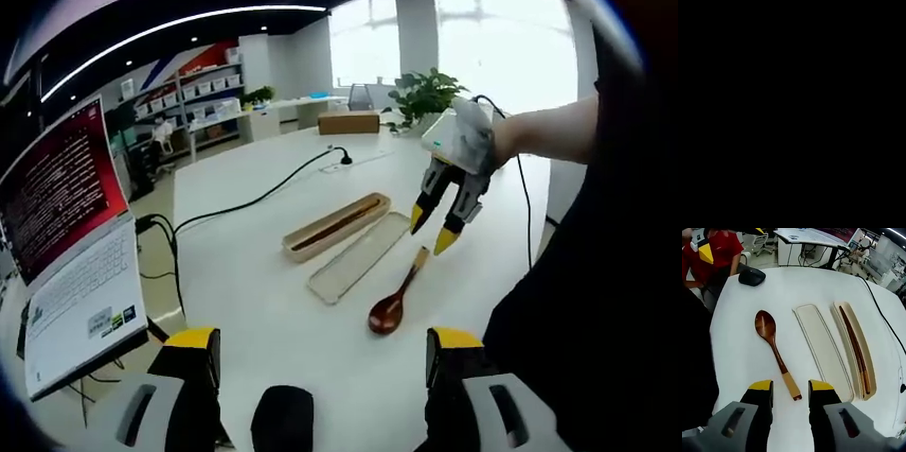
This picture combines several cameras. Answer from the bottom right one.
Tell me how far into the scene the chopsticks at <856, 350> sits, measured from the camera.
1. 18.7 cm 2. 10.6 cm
1.
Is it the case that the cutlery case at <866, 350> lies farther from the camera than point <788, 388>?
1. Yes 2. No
1.
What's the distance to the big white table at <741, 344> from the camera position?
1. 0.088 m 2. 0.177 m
2.
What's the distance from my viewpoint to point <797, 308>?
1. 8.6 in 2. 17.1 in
1.
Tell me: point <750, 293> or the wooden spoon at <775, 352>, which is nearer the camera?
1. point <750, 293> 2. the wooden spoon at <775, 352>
2.
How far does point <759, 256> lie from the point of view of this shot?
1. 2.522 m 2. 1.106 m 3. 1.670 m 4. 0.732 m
3.
